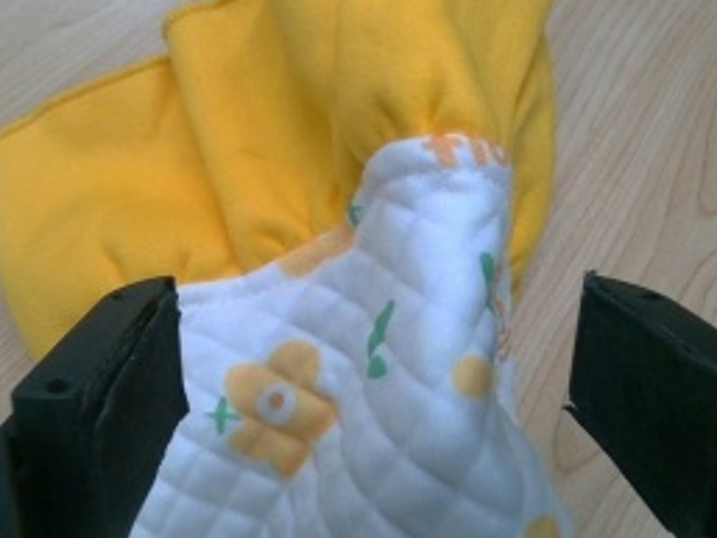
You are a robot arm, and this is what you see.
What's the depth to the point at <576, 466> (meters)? Roughly 0.167m.
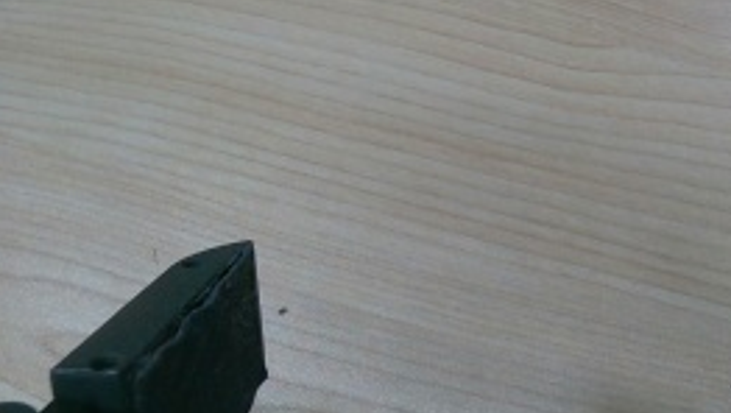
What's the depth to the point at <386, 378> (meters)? Roughly 0.125m.
